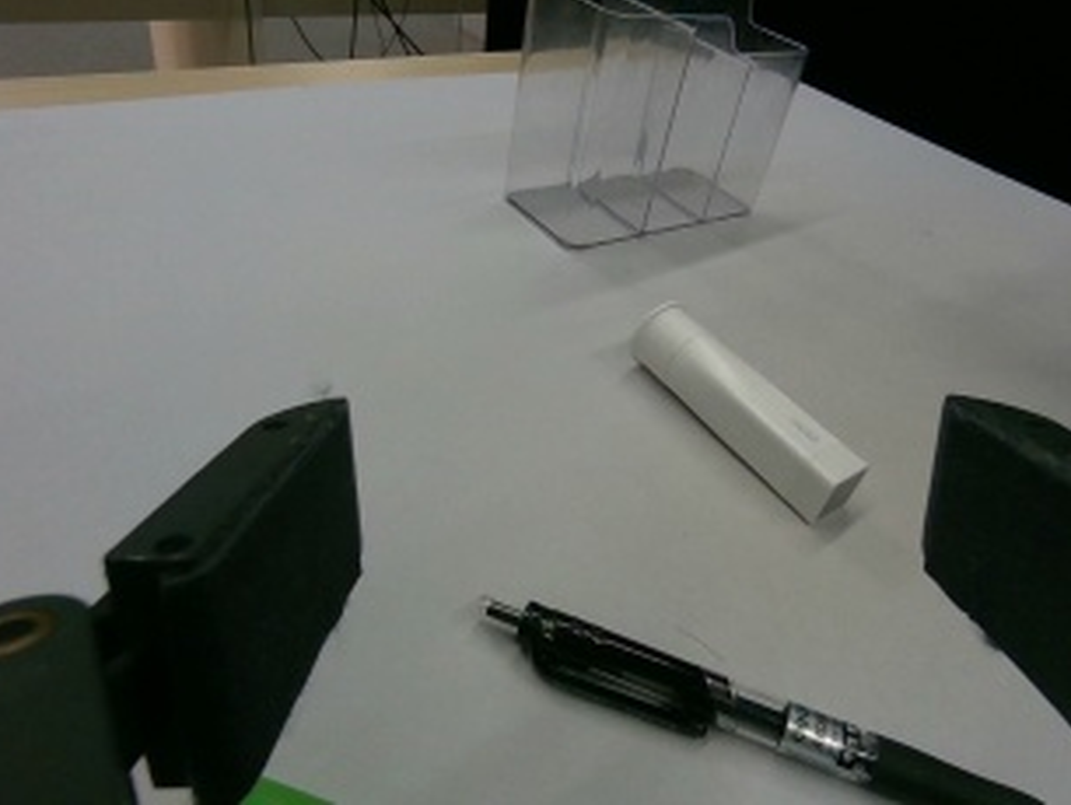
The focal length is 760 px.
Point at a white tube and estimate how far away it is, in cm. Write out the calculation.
Pixel: (747, 407)
Edges: (648, 316), (845, 501)
Size in the image = sqrt((845 - 648)^2 + (501 - 316)^2) = 270 px
Physical size ≈ 9.0 cm
Depth = focal length * physical size / size in the image = 760 * 9.0 / 270 = 25.3 cm
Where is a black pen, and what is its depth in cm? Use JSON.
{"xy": [684, 687], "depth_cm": 17.5}
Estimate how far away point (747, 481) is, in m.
0.246
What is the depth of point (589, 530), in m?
0.217
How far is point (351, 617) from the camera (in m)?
0.182
